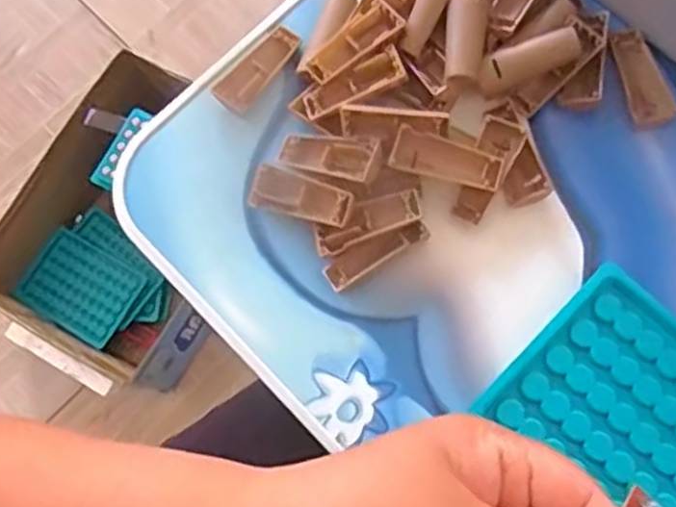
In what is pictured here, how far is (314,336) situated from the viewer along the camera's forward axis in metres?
0.337

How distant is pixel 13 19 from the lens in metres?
1.005

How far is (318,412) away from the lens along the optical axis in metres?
0.329

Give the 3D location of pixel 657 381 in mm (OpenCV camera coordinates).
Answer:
(134, 54, 303)

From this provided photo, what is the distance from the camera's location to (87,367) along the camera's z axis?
76.7cm

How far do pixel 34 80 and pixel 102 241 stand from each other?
0.830ft

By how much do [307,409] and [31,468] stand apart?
0.117m

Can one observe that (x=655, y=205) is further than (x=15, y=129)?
No

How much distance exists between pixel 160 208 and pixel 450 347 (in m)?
0.153

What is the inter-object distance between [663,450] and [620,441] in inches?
0.67

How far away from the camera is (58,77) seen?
99.4 cm

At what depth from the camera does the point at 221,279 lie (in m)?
0.349

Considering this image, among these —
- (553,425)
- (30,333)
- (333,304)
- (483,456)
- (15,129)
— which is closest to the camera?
(483,456)

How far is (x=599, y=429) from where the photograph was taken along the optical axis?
11.88 inches

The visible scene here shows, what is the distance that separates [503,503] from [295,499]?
2.61 inches

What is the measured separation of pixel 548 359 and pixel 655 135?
11.9 centimetres

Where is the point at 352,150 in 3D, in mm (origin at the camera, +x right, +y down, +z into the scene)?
(7, -47, 337)

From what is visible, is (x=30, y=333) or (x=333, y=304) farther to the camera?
(x=30, y=333)

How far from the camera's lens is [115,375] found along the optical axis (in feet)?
2.511

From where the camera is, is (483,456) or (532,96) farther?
(532,96)

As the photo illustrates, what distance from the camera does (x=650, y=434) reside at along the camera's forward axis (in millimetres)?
298

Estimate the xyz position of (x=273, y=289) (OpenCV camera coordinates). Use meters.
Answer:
(-0.029, 0.016, 0.345)

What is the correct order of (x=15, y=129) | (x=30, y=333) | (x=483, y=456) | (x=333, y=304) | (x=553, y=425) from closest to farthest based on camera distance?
1. (x=483, y=456)
2. (x=553, y=425)
3. (x=333, y=304)
4. (x=30, y=333)
5. (x=15, y=129)
